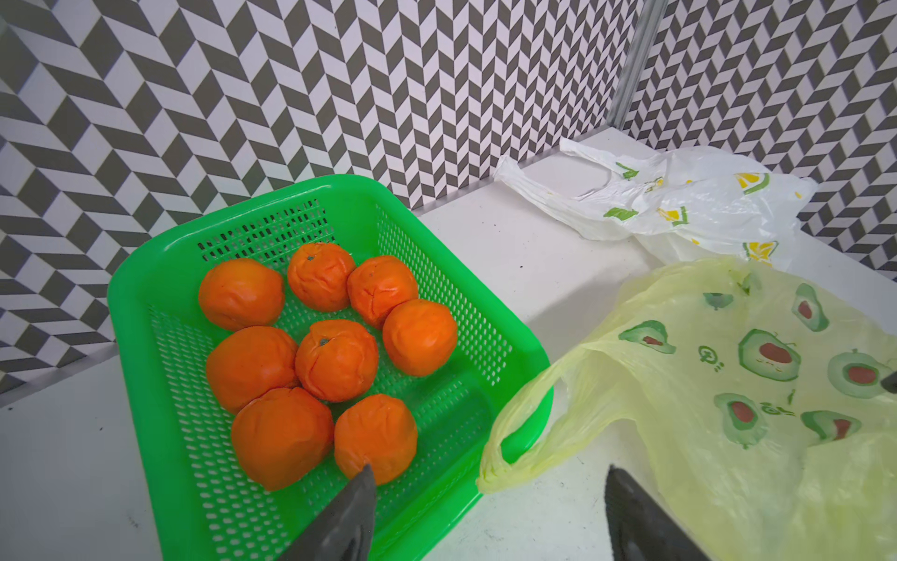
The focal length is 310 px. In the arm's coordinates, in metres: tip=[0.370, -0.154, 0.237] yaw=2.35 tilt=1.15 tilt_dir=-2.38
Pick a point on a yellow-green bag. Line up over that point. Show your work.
Yellow-green bag: pixel (743, 367)
Spot straight below the gripper: (462, 536)
Error right in the picture ~ 0.246 m
Error up in the picture ~ 0.111 m
Picture right, in the arm's axes = (cos(yaw), sin(yaw)) = (cos(2.35), sin(2.35)) = (-0.703, 0.711)
Picture up, in the arm's axes = (-sin(yaw), cos(yaw)) = (-0.711, -0.703)
Move = error right * picture right + error up * picture up = 0.246 * (-0.703, 0.711) + 0.111 * (-0.711, -0.703) = (-0.252, 0.097) m
Target = tip + move = (0.370, -0.154) + (-0.252, 0.097) = (0.118, -0.057) m
Length of the move = sqrt((-0.252)**2 + 0.097**2) = 0.270 m
Lined up before the move (within 0.02 m)? 0.270 >= 0.02, so no
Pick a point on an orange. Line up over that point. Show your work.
Orange: pixel (375, 437)
Spot straight below the gripper: (462, 536)
Error right in the picture ~ -0.072 m
Error up in the picture ~ 0.057 m
Picture right, in the arm's axes = (cos(yaw), sin(yaw)) = (cos(2.35), sin(2.35)) = (-0.703, 0.711)
Picture up, in the arm's axes = (-sin(yaw), cos(yaw)) = (-0.711, -0.703)
Move = error right * picture right + error up * picture up = -0.072 * (-0.703, 0.711) + 0.057 * (-0.711, -0.703) = (0.010, -0.091) m
Target = tip + move = (0.370, -0.154) + (0.010, -0.091) = (0.380, -0.245) m
Length of the move = sqrt(0.010**2 + (-0.091)**2) = 0.092 m
Lined up before the move (within 0.02 m)? 0.092 >= 0.02, so no
